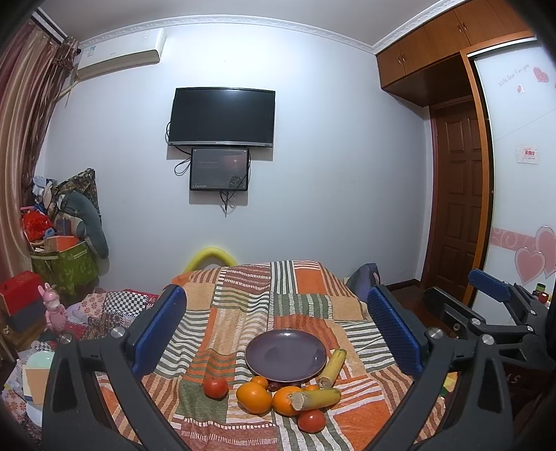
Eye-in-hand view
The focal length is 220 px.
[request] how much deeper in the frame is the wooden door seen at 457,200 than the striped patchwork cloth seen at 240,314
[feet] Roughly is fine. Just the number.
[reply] 3
